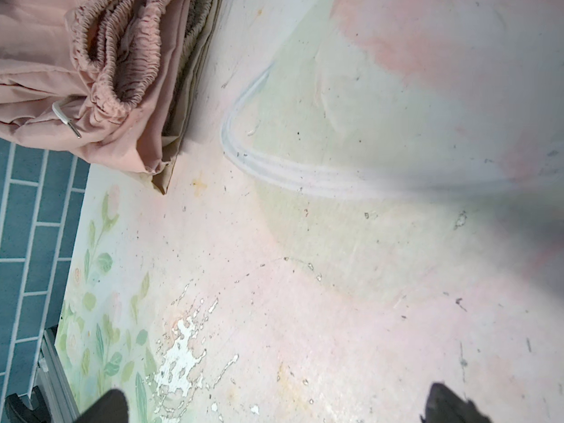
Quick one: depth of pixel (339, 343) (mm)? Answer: 183 mm, roughly.
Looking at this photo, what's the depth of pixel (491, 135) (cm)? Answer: 14.7 cm, roughly.
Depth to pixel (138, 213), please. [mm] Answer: Maybe 351 mm.
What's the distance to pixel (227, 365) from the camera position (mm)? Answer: Looks like 240 mm.
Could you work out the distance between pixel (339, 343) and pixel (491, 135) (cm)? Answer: About 13.0 cm apart.
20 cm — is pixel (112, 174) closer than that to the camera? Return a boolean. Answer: false
